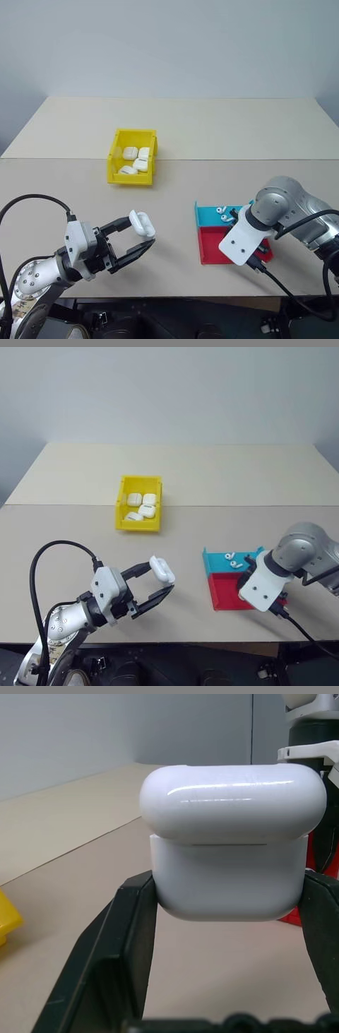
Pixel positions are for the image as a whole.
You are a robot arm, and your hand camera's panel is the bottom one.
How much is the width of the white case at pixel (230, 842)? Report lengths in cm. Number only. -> 5
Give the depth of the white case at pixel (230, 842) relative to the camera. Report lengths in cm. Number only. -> 8
